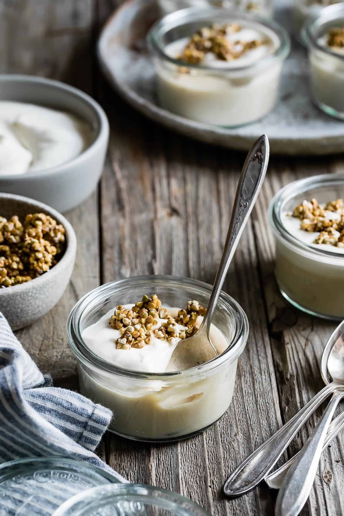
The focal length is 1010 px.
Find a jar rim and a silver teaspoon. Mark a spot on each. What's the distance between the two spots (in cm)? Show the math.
Jar rim: pixel (167, 375), depth ≈ 47.0 cm
Silver teaspoon: pixel (237, 223), depth ≈ 50.7 cm
Gap across the image ≈ 8.0 cm
Depth gap = 50.7 - 47.0 = 3.7 cm
Distance = sqrt(gap across the image^2 + depth gap^2) = sqrt(8.0^2 + 3.7^2) = 8.8 cm
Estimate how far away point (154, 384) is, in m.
0.473
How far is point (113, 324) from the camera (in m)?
0.507
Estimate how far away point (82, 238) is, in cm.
64.9
